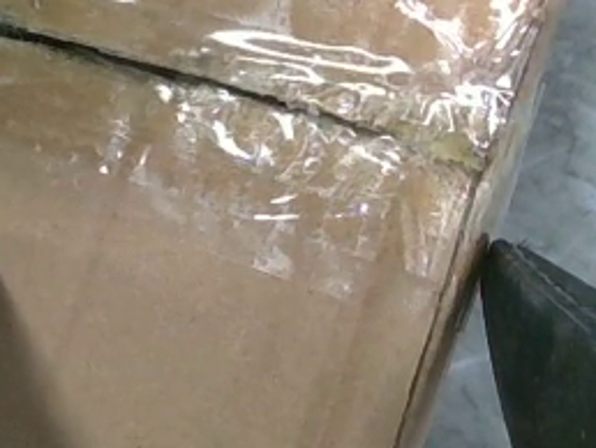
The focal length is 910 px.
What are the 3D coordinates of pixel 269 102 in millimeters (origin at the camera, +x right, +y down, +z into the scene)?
(-5, -19, 137)

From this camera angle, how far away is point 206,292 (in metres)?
0.140

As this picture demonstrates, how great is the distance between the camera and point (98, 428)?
143 millimetres

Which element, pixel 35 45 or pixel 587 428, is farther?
pixel 35 45

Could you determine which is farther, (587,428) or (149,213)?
(149,213)

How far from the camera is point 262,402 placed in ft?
0.454

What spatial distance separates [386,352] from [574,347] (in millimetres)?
30

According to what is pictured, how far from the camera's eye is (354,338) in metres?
0.136

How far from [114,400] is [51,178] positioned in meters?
0.037

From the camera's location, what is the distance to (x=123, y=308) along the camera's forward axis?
142mm

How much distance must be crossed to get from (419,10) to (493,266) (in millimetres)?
41

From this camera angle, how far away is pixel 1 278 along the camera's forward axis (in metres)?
0.147

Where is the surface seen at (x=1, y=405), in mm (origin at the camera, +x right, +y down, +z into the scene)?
(-48, 29, 146)

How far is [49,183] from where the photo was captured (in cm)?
14.5

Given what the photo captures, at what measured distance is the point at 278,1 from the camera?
0.136m

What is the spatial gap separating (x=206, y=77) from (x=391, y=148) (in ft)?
0.100

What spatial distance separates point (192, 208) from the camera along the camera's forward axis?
0.140 meters

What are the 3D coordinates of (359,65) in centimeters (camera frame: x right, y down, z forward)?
(0.9, -2.4, 13.4)

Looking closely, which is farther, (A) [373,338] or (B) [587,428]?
(A) [373,338]

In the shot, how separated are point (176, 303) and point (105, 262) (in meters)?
0.014

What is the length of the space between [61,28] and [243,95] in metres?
0.032
